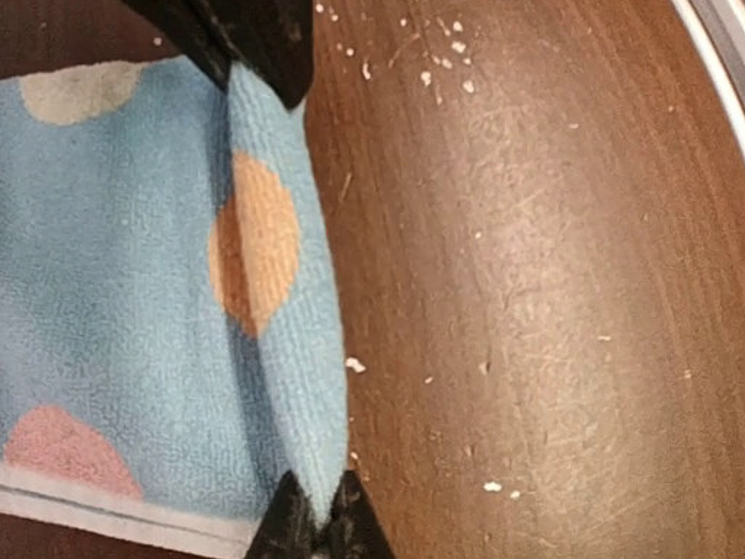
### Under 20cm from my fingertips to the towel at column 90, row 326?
yep

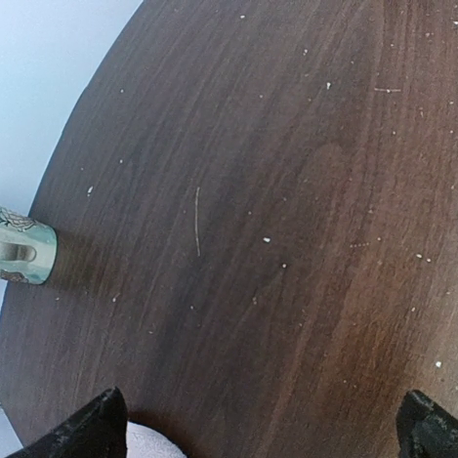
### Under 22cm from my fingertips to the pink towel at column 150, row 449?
yep

